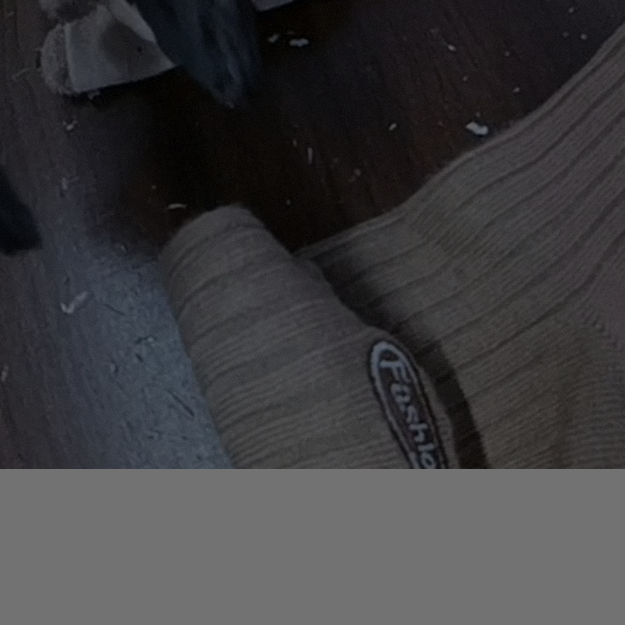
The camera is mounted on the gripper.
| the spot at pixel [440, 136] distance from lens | 12.7 cm. |
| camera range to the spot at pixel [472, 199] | 11.9 cm. |
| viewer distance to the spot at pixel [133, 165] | 13.7 cm. |
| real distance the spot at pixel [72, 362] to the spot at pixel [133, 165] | 4.9 cm. |
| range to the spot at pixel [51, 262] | 13.2 cm. |
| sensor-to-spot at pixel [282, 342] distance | 8.3 cm. |
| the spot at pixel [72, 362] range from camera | 12.3 cm. |
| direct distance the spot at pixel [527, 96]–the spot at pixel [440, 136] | 2.4 cm. |
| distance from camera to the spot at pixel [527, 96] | 12.8 cm. |
